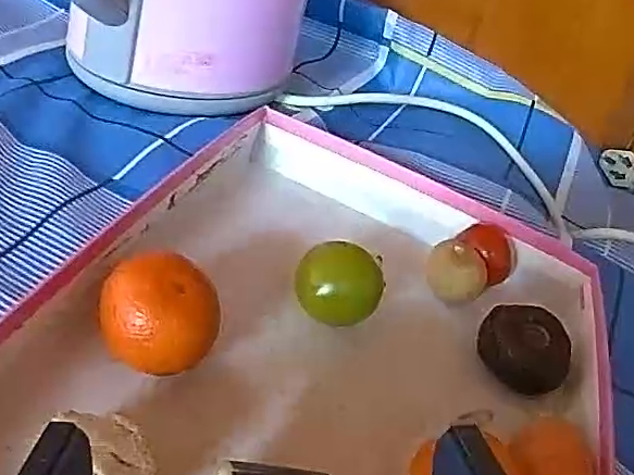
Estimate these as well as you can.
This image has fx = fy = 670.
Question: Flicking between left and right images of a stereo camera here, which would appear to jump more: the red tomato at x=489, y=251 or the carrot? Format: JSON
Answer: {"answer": "the carrot"}

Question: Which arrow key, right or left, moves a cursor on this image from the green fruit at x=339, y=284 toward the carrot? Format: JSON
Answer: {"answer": "right"}

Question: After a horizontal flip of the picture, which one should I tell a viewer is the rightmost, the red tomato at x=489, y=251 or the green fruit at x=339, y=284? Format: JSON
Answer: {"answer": "the green fruit"}

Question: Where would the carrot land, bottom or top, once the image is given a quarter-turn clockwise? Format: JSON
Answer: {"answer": "bottom"}

